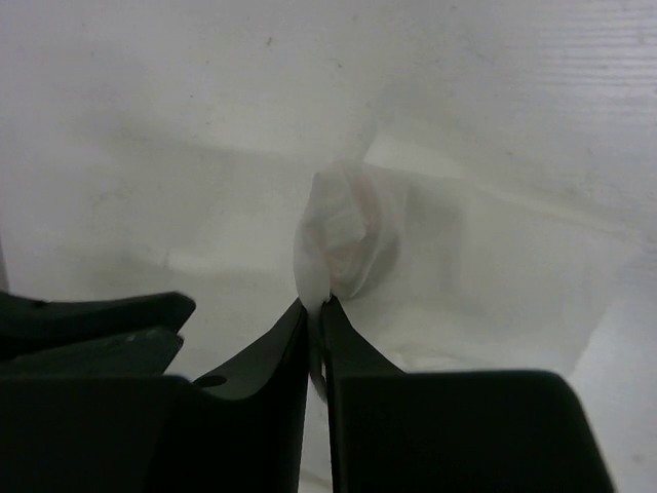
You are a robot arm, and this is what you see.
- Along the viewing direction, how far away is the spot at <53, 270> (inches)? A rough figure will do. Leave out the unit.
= 17
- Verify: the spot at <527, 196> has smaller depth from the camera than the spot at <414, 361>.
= Yes
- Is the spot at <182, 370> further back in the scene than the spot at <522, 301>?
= Yes
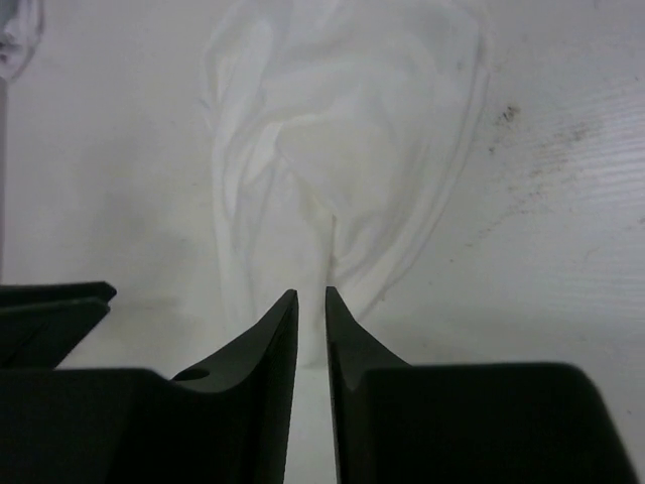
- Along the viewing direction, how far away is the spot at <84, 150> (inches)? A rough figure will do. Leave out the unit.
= 18
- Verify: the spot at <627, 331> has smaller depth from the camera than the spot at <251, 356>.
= No
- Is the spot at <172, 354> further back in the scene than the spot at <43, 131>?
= No
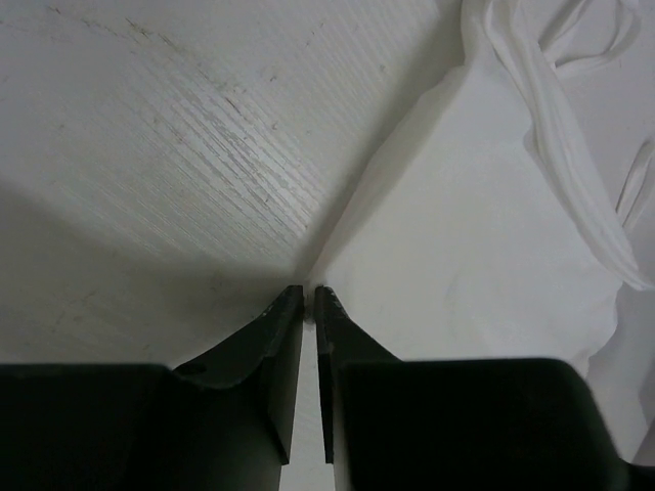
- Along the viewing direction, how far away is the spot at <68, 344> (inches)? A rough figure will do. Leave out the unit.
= 4
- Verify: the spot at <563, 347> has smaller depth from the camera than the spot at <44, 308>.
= No
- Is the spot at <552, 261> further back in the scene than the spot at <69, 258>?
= Yes
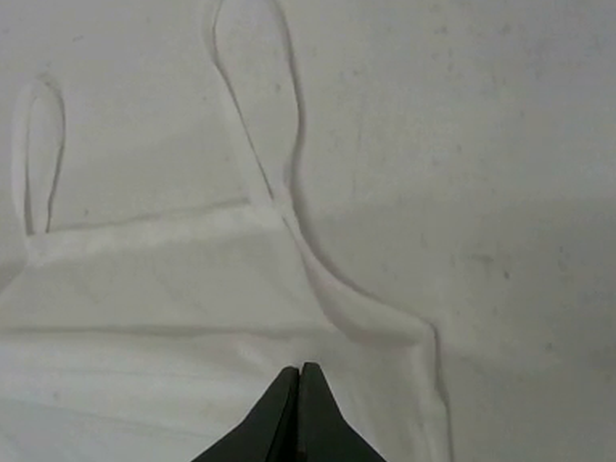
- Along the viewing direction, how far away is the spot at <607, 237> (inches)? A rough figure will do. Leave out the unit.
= 7
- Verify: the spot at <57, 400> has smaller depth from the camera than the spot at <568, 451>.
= No
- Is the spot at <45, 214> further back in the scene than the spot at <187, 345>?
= Yes
